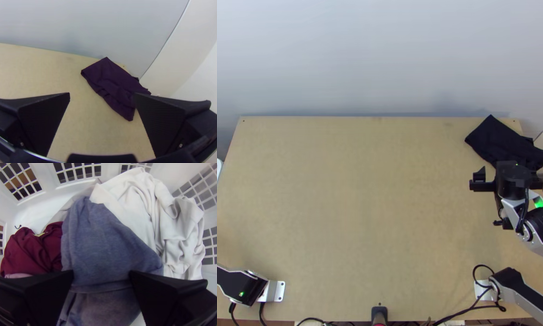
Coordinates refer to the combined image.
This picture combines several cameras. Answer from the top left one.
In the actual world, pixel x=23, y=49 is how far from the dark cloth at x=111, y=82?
17.9 inches
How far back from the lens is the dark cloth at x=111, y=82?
16.0 inches
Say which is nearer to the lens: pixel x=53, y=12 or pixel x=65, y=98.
pixel x=65, y=98
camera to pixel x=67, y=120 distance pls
11.0 inches
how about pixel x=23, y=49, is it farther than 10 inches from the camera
yes
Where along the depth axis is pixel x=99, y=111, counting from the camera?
13.5 inches
